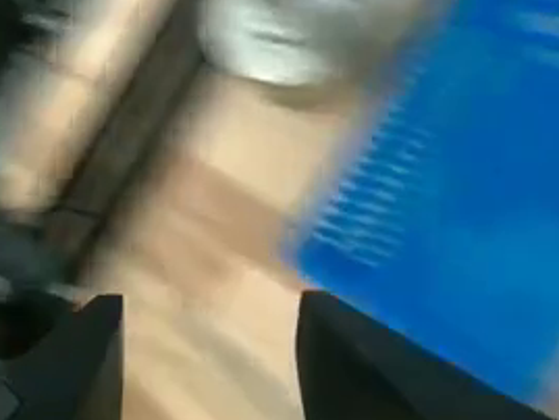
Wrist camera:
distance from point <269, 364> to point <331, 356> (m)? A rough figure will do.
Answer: They're about 0.28 metres apart.
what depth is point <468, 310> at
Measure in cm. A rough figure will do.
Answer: 33 centimetres from the camera.
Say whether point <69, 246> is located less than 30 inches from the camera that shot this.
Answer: Yes.
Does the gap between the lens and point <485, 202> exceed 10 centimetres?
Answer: Yes.
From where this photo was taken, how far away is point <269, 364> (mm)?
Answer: Approximately 371 millimetres.
